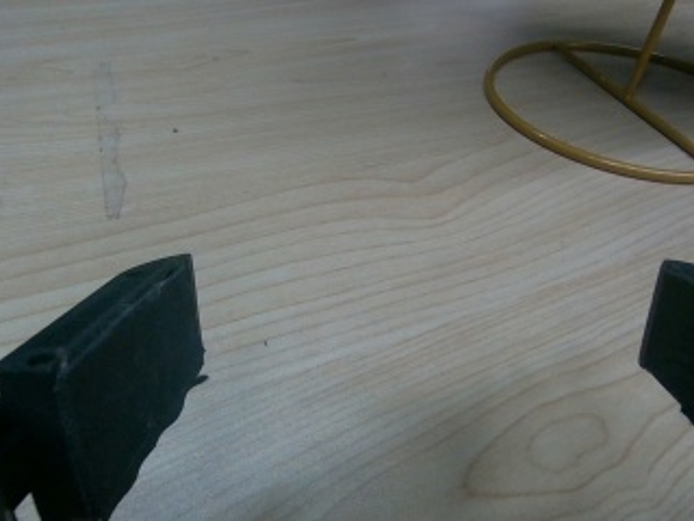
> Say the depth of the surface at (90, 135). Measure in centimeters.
Roughly 23.7cm from the viewpoint.
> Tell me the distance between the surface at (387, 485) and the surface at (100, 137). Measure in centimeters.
Somewhere around 21.0cm.
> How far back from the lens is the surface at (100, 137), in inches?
Estimated at 9.3in.
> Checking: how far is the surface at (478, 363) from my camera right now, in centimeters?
Close to 14.1cm.
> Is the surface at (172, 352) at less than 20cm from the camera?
yep
